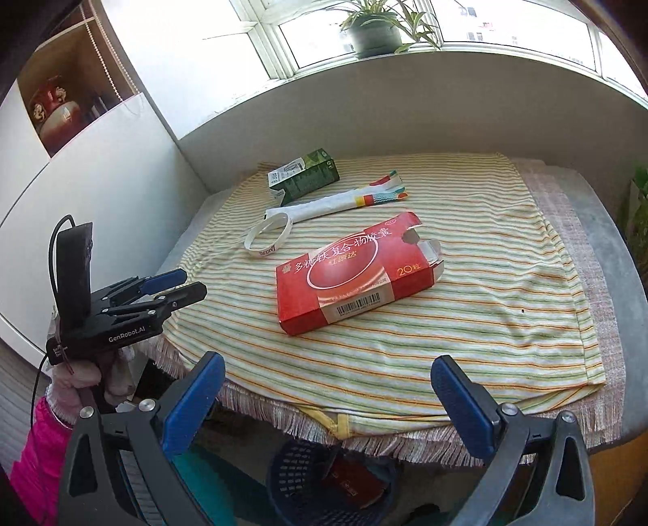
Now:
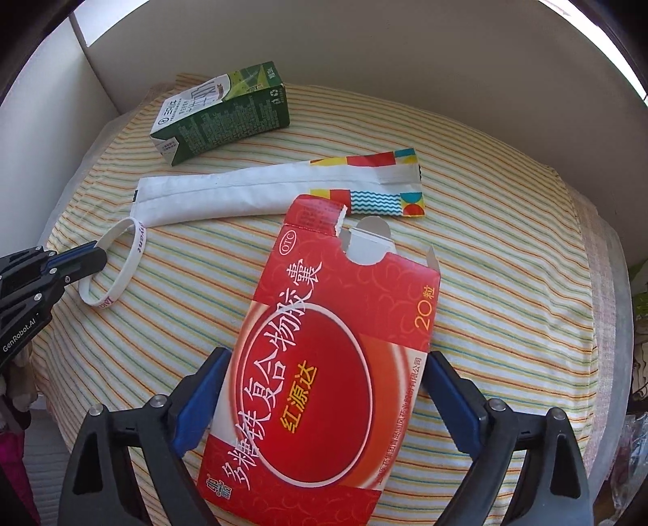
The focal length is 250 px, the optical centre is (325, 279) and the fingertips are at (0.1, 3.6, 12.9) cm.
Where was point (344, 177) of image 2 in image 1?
[369, 190]
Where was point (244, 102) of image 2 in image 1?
[315, 169]
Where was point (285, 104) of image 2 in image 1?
[335, 168]
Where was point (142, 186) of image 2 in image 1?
[269, 212]
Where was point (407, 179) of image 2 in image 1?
[396, 184]
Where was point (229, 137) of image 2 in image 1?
[310, 187]
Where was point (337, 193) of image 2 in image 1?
[366, 196]
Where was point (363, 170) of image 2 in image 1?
[377, 186]
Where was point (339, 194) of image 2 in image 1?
[368, 197]
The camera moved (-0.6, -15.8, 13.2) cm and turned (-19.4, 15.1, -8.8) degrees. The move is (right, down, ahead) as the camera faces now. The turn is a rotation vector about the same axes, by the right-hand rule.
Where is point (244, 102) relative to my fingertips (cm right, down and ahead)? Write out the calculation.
Match in image 1: (315, 169)
Lens distortion: too large to triangulate
Estimated depth ≈ 13.8 cm
Right of the camera ≈ -5.8 cm
Down from the camera ≈ -12.6 cm
Offset = (right, down, depth) − fingertips = (-5.8, -12.6, 13.8) − (0.1, 3.6, 12.9) = (-5.9, -16.2, 0.9) cm
Is that point where the fingertips would close? no
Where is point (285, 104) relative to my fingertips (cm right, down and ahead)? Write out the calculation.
Match in image 1: (335, 168)
Lens distortion: too large to triangulate
Estimated depth ≈ 15.0 cm
Right of the camera ≈ -3.0 cm
Down from the camera ≈ -13.0 cm
Offset = (right, down, depth) − fingertips = (-3.0, -13.0, 15.0) − (0.1, 3.6, 12.9) = (-3.1, -16.6, 2.1) cm
Is that point where the fingertips would close? no
